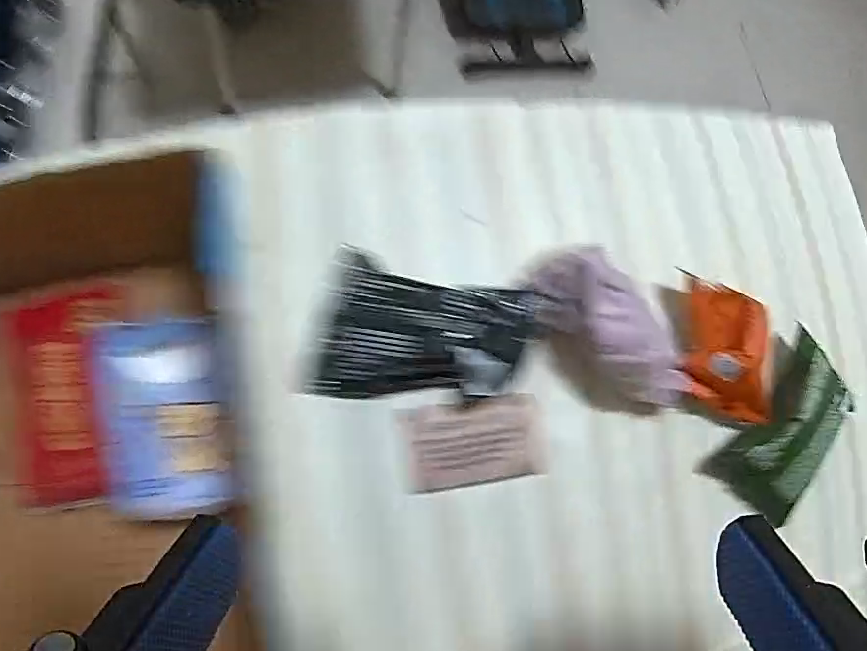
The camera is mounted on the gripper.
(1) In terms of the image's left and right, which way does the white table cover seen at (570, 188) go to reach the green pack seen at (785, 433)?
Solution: right
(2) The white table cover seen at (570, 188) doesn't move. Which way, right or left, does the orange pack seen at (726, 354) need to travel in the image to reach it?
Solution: left
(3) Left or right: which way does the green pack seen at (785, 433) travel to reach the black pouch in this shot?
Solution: left
